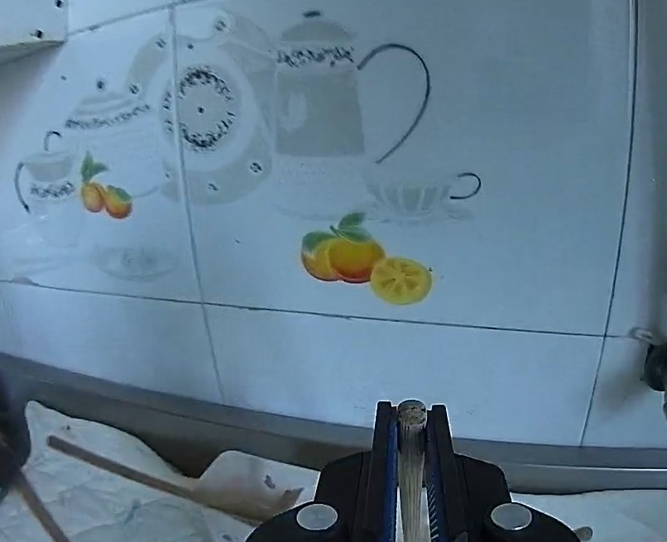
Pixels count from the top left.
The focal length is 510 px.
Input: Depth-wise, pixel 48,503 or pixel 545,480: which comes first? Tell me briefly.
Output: pixel 545,480
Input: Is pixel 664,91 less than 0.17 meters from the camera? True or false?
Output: false
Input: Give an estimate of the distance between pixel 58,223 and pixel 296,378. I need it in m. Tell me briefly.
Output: Roughly 0.289 meters in a straight line.
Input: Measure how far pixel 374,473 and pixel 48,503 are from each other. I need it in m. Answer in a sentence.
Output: It comes to 0.574 meters.
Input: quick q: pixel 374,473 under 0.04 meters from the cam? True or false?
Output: false
